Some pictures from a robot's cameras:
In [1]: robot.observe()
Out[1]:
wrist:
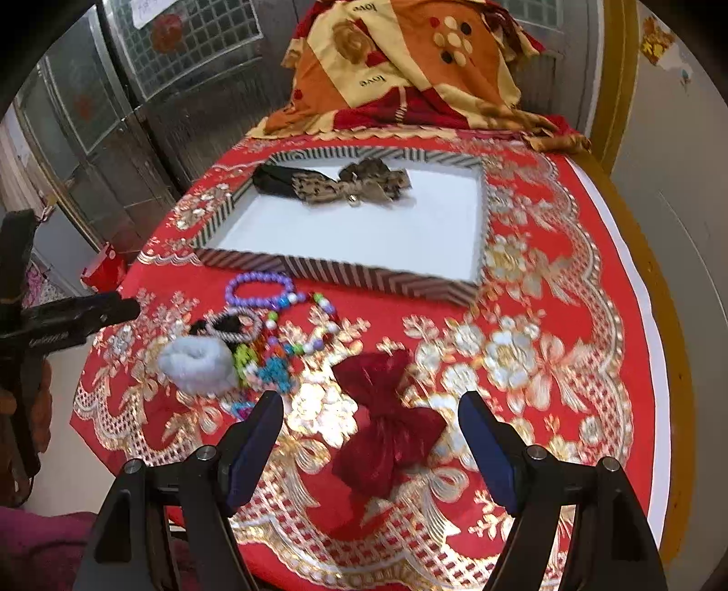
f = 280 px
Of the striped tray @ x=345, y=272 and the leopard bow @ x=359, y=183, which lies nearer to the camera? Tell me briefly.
Going with the striped tray.

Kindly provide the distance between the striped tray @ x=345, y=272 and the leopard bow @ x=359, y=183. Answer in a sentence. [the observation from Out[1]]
The distance is about 6.0 inches.

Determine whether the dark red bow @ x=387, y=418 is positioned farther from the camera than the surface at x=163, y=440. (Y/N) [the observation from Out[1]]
N

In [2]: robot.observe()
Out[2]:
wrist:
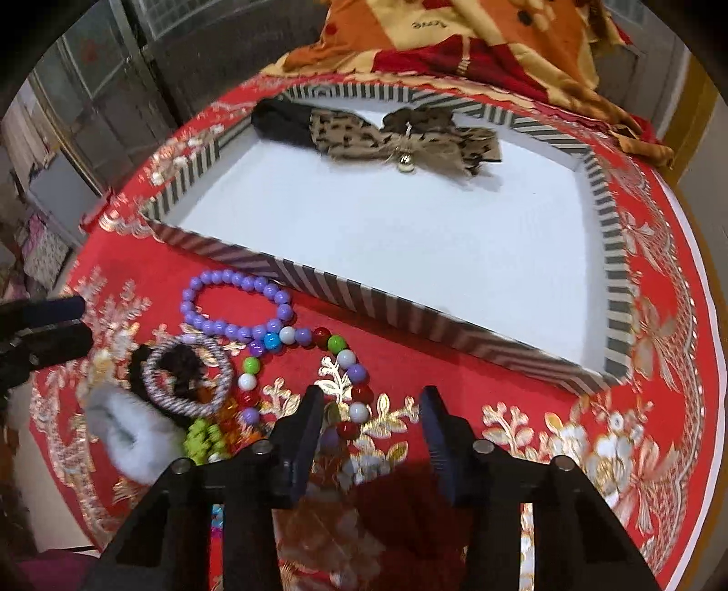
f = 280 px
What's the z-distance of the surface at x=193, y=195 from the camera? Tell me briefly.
Close to 7.8 inches.

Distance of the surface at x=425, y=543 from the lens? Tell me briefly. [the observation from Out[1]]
Looks like 5.9 inches.

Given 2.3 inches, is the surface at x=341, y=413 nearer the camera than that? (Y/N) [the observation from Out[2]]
N

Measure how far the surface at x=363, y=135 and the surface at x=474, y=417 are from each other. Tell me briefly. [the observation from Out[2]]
Around 8.3 inches.

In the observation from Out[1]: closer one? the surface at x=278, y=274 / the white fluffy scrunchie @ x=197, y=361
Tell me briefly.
The white fluffy scrunchie @ x=197, y=361, by the look of it.

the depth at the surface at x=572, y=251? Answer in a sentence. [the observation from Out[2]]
The camera is 6.1 inches from the surface at x=572, y=251.

